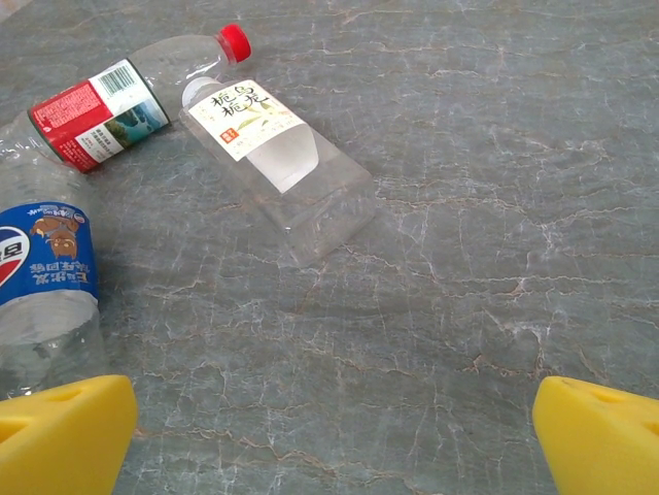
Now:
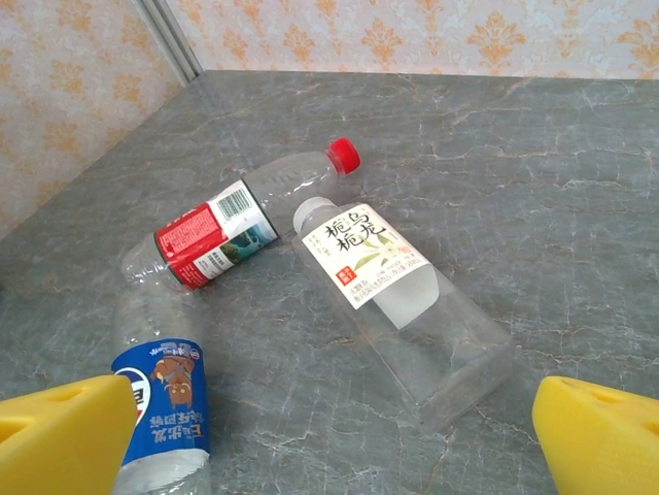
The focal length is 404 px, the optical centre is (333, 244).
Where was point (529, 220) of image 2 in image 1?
[402, 102]
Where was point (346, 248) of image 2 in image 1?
[230, 114]
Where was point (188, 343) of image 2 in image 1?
[72, 208]
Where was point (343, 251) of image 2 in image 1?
[227, 116]
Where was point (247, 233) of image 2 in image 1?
[134, 111]
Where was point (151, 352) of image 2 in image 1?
[29, 212]
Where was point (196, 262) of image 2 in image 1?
[78, 139]
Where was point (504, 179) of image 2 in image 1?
[383, 70]
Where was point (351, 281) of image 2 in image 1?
[234, 139]
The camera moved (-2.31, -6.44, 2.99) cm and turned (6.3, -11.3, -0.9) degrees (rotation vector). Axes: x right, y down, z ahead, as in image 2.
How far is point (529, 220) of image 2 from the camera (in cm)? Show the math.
Same point in image 1: (402, 102)
Lens distortion: small
Without the rotation = (402, 102) rotated by (-6.3, 11.3, 0.9) degrees = (486, 146)
Parallax in y = 146 - 220 = -74 px
Pixels from centre = 146 - 244 = -98 px
Depth = (focal length * move down - pixels from centre * move ahead) / parallax = (404 * (-6.44) - (-98) * 2.99) / (-74) = (-2601.76 - (-293.02)) / (-74) = -2308.74 / (-74) = 31.2 cm
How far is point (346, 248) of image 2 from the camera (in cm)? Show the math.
Same point in image 1: (230, 114)
Lens distortion: small
Without the rotation = (230, 114) rotated by (-6.3, 11.3, 0.9) degrees = (315, 164)
Parallax in y = 164 - 248 = -84 px
Pixels from centre = 164 - 244 = -80 px
Depth = (focal length * move down - pixels from centre * move ahead) / parallax = (404 * (-6.44) - (-80) * 2.99) / (-84) = (-2601.76 - (-239.2)) / (-84) = -2362.56 / (-84) = 28.1 cm
